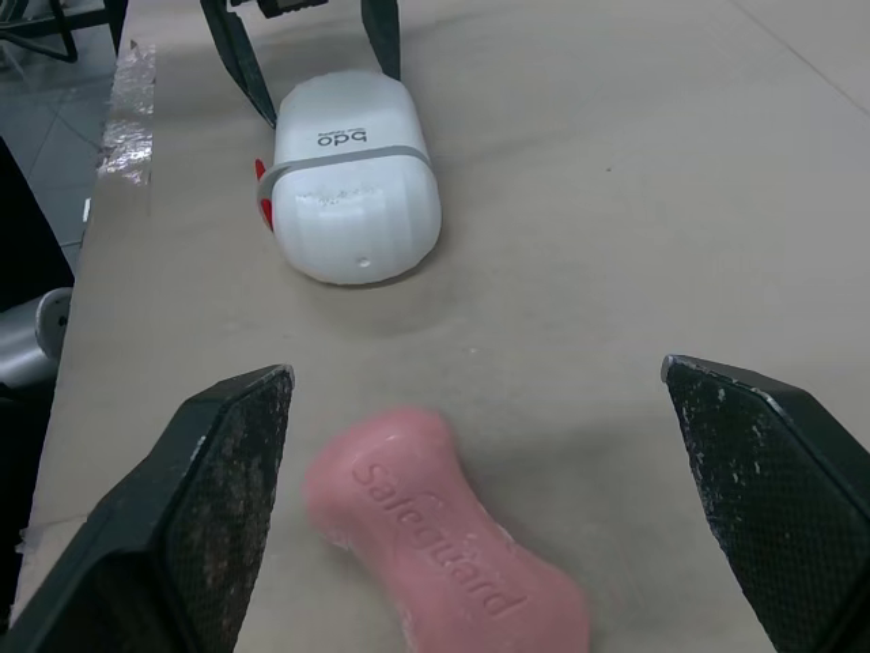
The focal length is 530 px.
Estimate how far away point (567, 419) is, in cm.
17.3
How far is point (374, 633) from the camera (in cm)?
13.9
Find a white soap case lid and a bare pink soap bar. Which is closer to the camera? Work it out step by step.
White soap case lid: at (348, 191), depth ≈ 19.4 cm
Bare pink soap bar: at (390, 497), depth ≈ 13.9 cm
Depths: 13.9 < 19.4
Answer: bare pink soap bar
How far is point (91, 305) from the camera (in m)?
0.216
